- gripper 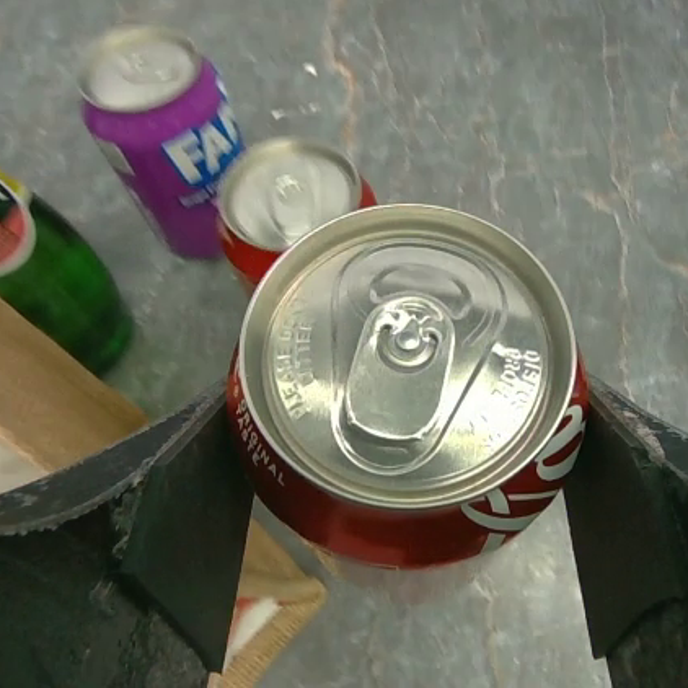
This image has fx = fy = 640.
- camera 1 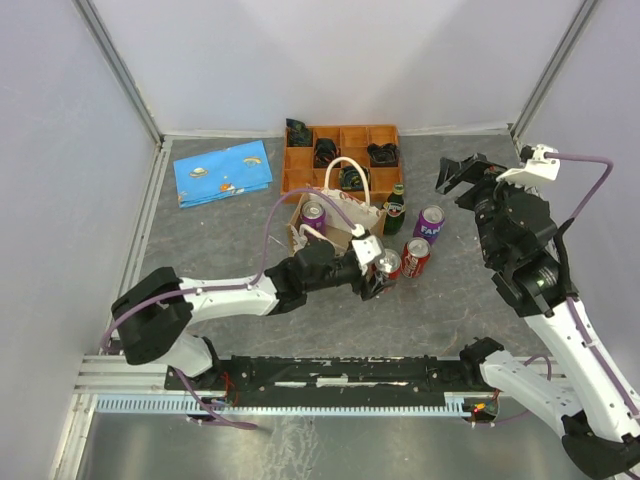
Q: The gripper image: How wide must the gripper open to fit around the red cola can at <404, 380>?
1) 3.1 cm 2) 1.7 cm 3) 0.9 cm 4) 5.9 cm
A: 4
